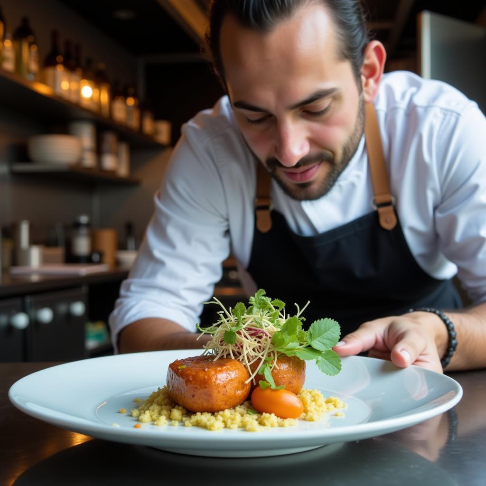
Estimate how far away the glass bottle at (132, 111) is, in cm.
413.3
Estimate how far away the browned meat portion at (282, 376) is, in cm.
79.1
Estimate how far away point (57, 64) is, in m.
3.14
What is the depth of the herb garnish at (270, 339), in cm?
80.2
